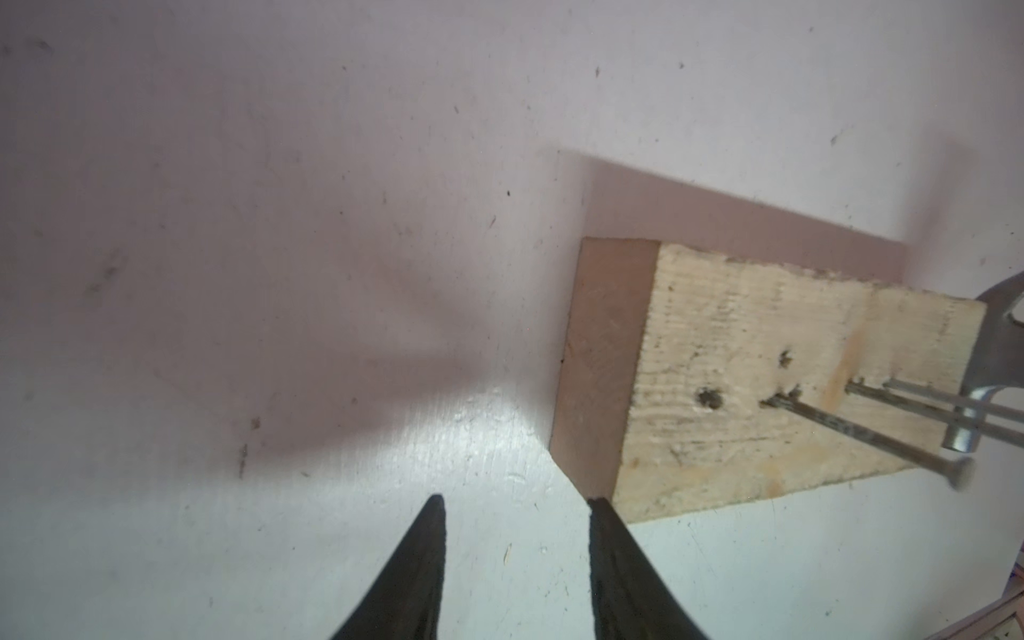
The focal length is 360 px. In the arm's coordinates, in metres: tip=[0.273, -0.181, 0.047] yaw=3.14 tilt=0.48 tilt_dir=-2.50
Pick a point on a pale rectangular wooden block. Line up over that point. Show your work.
Pale rectangular wooden block: at (737, 329)
Where the gripper would land: (475, 446)
Offset right in the image ≈ 0.072 m
Offset up in the image ≈ 0.042 m
Image right, in the arm's axes = (cos(yaw), sin(yaw)) = (cos(3.14), sin(3.14)) = (-1.000, 0.002)
Image up, in the arm's axes = (-sin(yaw), cos(yaw)) = (-0.002, -1.000)
Move = offset right × image right + offset up × image up = 0.072 × (-1.000, 0.002) + 0.042 × (-0.002, -1.000) = (-0.072, -0.042) m
New position = tip + move = (0.273, -0.181) + (-0.072, -0.042) = (0.201, -0.223) m
Length of the move = √((-0.072)² + (-0.042)²) = 0.083 m
Lined up before moving (within 0.02 m)? 0.083 ≥ 0.02, so no
